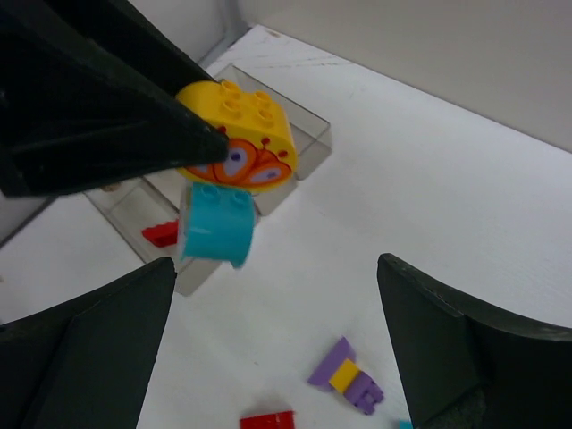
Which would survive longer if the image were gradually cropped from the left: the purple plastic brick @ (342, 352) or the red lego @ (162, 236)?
the purple plastic brick
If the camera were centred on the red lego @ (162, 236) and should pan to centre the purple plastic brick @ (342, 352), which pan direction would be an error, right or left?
left
